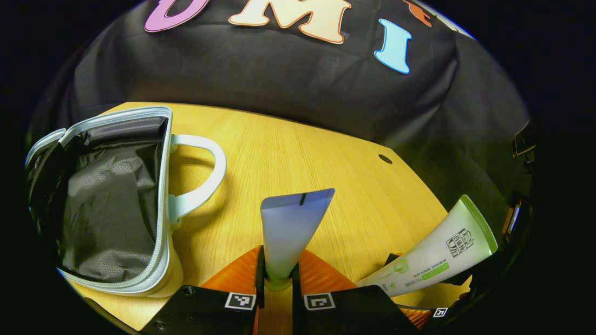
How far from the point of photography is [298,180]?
0.284m

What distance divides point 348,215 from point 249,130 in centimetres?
30.1

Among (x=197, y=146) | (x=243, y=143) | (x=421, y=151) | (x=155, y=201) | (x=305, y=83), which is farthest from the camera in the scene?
(x=421, y=151)

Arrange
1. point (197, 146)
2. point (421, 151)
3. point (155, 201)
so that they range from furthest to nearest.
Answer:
point (421, 151) > point (197, 146) > point (155, 201)

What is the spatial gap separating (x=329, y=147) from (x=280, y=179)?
220mm

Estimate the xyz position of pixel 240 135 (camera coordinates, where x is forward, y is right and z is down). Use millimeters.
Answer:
(360, -126, -83)

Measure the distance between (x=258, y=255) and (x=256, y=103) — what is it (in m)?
0.489

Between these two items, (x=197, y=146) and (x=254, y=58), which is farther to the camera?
(x=254, y=58)

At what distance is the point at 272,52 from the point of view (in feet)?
1.259

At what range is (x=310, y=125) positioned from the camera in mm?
557

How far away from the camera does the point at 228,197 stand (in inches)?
8.03

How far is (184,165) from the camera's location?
0.717 feet

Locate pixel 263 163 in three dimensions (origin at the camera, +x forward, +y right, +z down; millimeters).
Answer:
(296, -59, -9)

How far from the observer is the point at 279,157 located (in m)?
0.326

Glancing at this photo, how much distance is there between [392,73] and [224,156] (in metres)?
0.622

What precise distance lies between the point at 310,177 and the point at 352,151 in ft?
0.747

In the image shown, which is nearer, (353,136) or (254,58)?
(254,58)

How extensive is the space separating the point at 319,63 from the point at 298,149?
32.1 centimetres

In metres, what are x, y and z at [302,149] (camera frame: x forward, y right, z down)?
(0.389, 0.011, -0.047)

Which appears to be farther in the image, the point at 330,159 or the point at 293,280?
the point at 330,159

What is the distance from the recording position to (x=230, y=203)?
0.198 meters

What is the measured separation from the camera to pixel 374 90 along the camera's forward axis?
19.49 inches

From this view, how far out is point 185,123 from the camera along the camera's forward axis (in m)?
0.335
